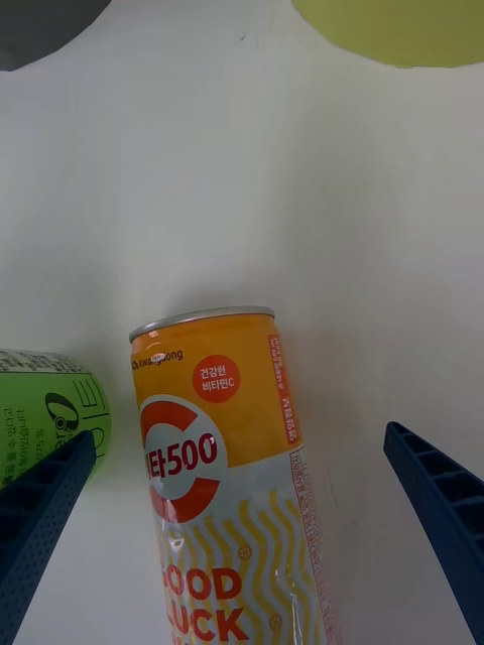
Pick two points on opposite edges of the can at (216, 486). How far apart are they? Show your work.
Physical size ≈ 4.9 cm
Endpoints: (151, 498), (306, 471)
Size in the image = √((306 - 151)² + (498 - 471)²) = 157 px
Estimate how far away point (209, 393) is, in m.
0.113
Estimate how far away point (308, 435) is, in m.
0.157
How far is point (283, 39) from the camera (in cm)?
18.2
